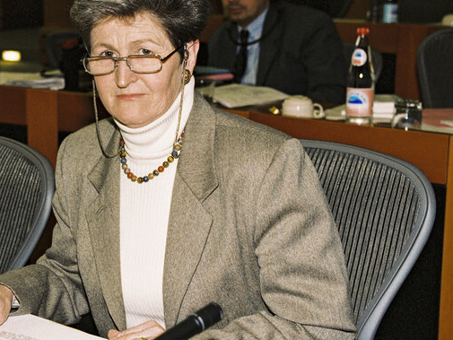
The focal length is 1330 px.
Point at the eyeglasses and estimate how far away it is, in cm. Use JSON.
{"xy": [131, 63], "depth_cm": 217.1}
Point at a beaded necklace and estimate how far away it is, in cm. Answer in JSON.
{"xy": [167, 160], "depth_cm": 223.4}
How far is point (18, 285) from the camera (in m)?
2.191
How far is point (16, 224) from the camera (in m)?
2.477
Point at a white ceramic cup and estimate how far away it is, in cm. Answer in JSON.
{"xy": [301, 108], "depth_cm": 299.6}
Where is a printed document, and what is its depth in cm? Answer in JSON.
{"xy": [246, 95], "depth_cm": 324.3}
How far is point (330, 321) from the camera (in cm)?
204.4
